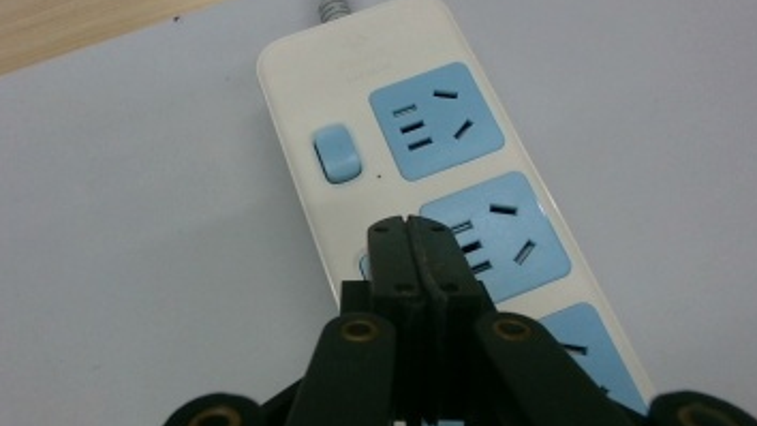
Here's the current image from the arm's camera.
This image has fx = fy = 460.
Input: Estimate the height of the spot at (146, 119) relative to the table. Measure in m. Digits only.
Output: 0.000
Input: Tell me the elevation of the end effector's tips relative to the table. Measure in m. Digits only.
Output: 0.050
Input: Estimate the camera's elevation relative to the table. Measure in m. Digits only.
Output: 0.159
